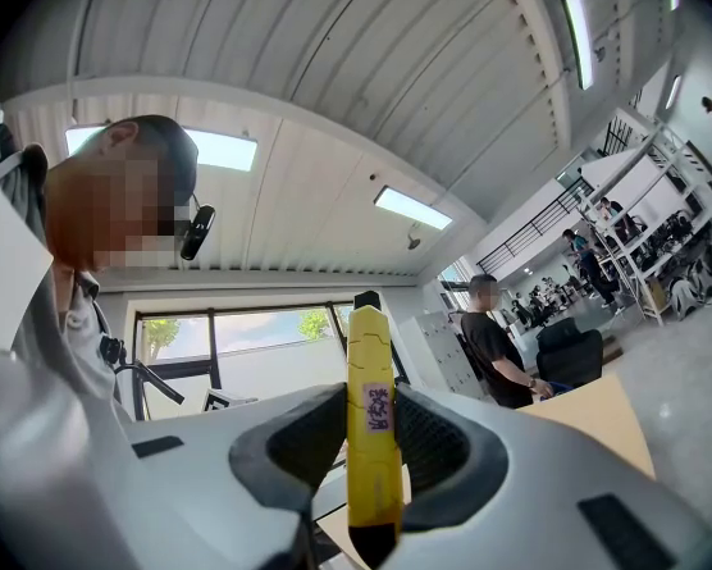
nearer item, point column 342, row 227 vs the knife located at column 370, row 345: knife located at column 370, row 345
camera depth of point column 258, row 272 (meters): 2.11
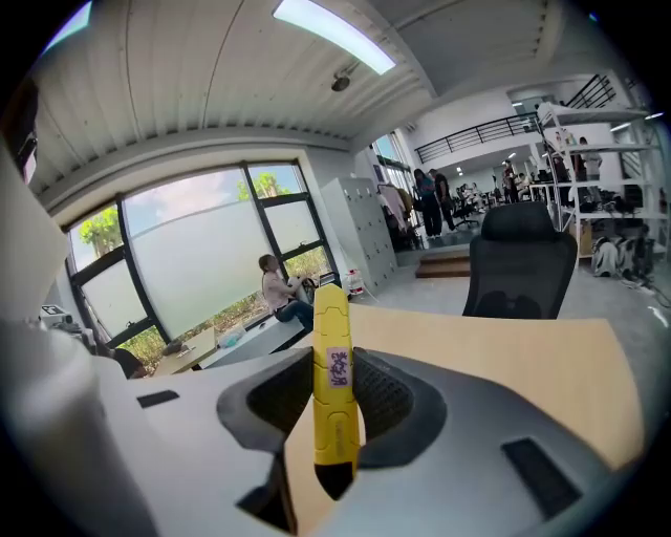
nearer item, the utility knife located at column 334, row 388 vs the seated person located at column 281, row 290: utility knife
camera depth of point column 354, row 217 (meters): 1.94
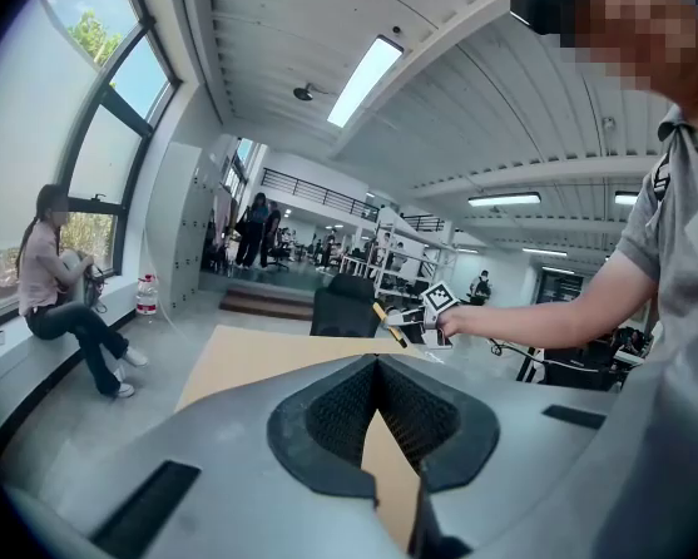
nearer item, point column 451, row 211 vs the table located at column 257, row 361: table located at column 257, row 361
camera depth of point column 262, row 297 (meters): 2.57
